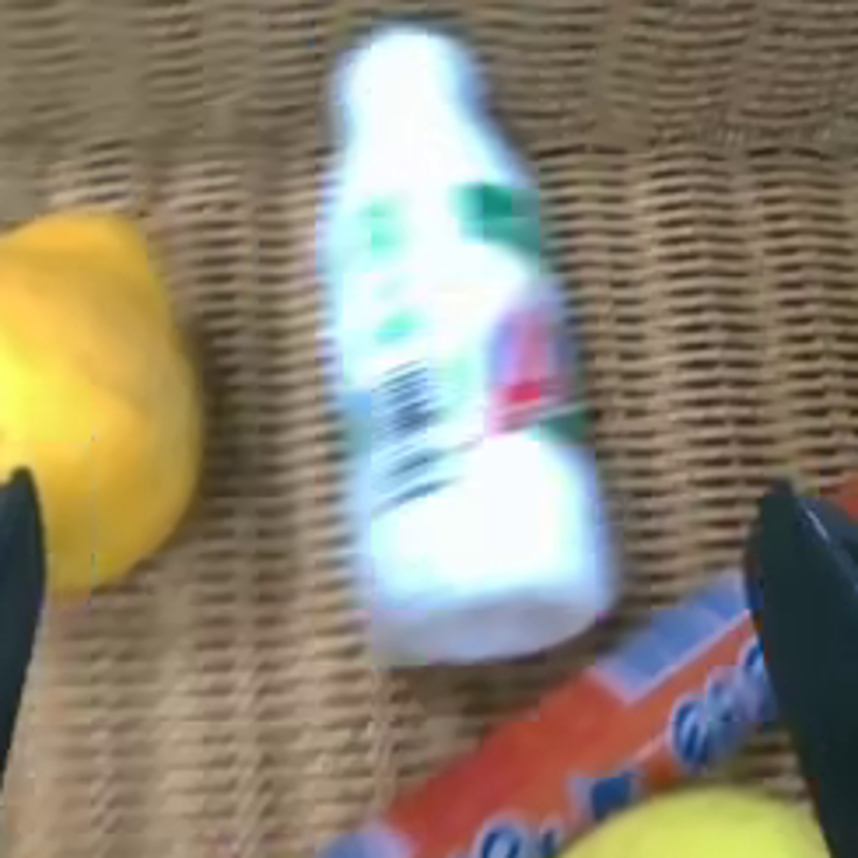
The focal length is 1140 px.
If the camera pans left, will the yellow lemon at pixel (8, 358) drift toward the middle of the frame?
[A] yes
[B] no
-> A
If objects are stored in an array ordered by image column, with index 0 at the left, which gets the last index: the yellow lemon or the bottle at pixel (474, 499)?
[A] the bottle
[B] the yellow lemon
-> A
